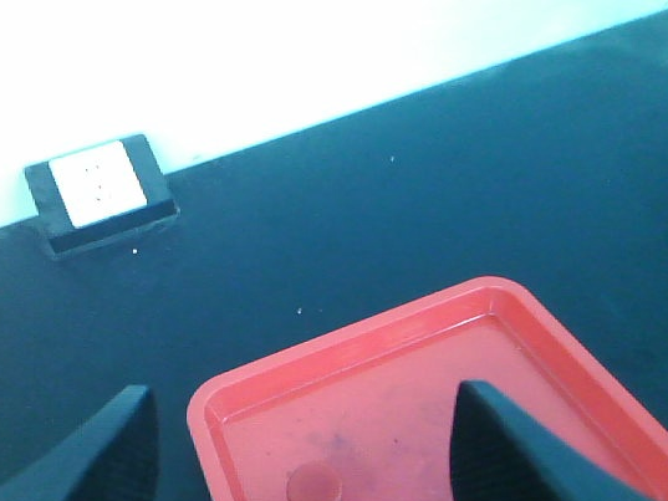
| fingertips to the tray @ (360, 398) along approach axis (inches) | 13.9 |
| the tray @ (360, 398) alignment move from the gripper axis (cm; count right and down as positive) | 4.9, 22.7 |
